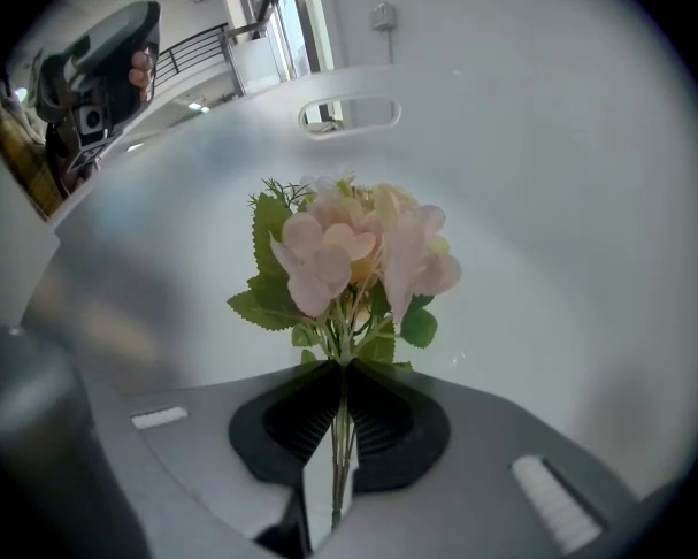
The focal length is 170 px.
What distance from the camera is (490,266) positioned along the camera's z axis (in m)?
0.385

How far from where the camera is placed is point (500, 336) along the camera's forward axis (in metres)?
0.367

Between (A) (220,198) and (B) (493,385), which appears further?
(A) (220,198)

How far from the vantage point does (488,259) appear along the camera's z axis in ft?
1.269

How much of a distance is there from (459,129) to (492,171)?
160 mm

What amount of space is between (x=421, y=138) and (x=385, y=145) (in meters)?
0.131

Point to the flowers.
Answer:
(357, 257)

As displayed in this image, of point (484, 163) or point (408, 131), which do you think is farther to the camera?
point (408, 131)

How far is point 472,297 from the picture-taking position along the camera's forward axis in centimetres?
38.7

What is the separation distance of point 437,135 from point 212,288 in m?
0.877

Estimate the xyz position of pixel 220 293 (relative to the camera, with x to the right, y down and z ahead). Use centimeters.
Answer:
(-38.9, 4.6, 45.5)

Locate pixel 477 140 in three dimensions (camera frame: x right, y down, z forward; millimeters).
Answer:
(361, -383, 339)

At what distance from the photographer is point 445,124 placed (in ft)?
1.270

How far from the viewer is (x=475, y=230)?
400mm

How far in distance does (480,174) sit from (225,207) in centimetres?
82.5

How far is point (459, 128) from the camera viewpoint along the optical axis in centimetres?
35.9

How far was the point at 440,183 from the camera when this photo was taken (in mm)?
439

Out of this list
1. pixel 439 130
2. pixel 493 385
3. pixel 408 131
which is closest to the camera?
pixel 493 385
